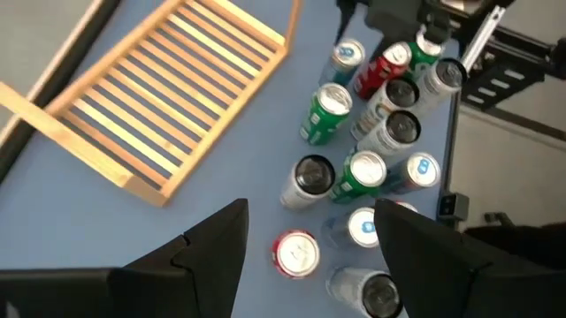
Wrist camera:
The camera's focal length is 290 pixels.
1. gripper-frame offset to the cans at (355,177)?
88 millimetres to the right, 105 millimetres down, 282 millimetres forward
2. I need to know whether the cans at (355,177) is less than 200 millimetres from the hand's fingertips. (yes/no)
no
